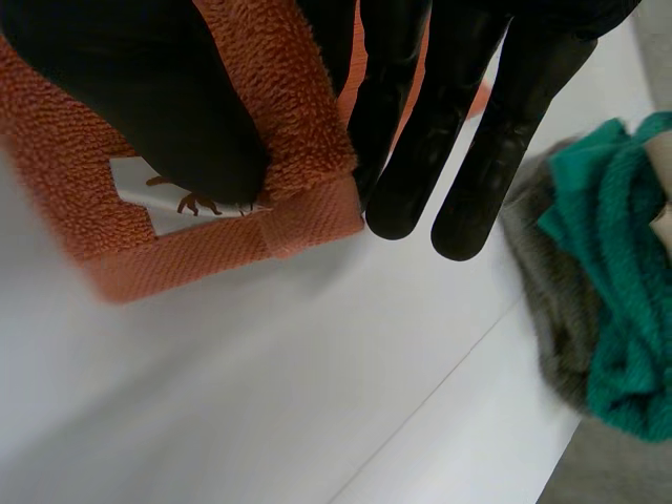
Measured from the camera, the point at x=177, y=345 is 0.167 m away.
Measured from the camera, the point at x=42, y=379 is 0.144 m away.
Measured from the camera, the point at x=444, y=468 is 0.243 m away.
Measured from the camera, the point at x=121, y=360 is 0.157 m away.
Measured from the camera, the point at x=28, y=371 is 0.142 m away.
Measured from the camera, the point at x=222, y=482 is 0.175 m away.
